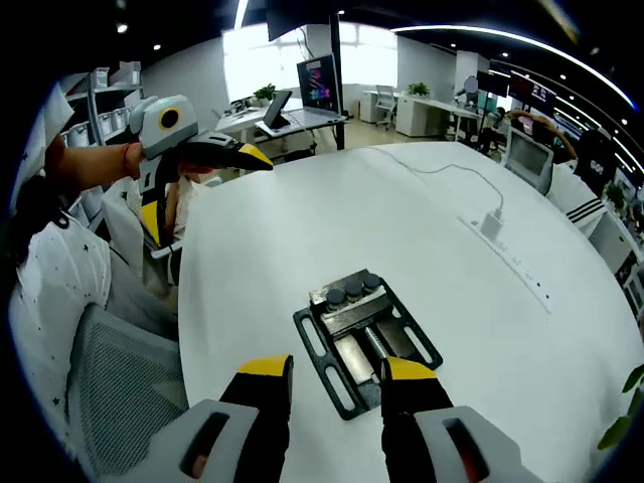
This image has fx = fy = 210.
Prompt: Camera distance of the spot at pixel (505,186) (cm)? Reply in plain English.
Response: Estimated at 54.1cm.

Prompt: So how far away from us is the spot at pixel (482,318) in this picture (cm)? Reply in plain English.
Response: Roughly 25.0cm from the viewpoint.

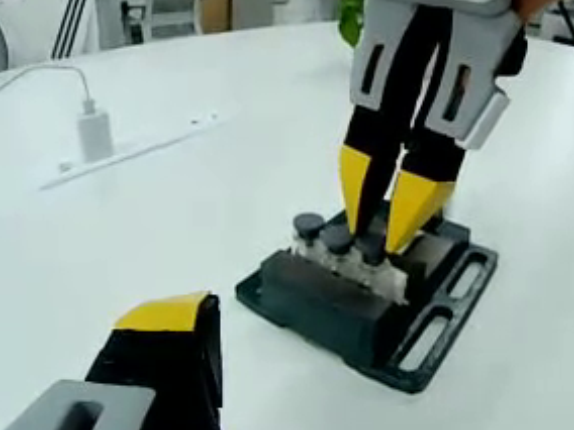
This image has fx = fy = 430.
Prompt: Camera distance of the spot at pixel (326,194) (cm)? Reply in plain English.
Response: Estimated at 41.1cm.

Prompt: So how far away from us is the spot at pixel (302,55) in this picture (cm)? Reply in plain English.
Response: Roughly 98.0cm from the viewpoint.

